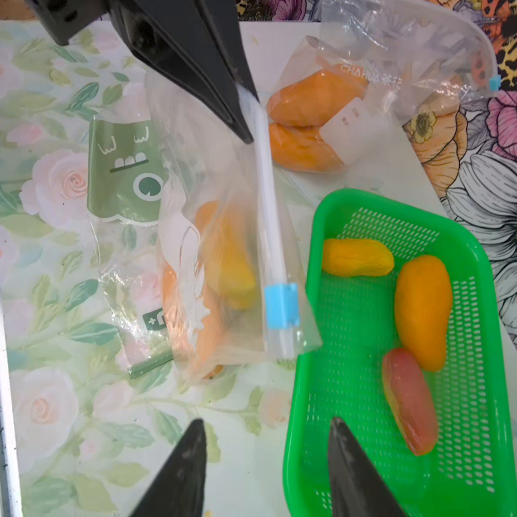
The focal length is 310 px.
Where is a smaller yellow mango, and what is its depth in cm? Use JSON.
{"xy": [351, 256], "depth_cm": 43.2}
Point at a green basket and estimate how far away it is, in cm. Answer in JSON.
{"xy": [460, 479], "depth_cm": 36.7}
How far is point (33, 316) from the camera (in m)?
0.358
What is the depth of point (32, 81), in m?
0.455
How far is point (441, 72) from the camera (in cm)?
37.2
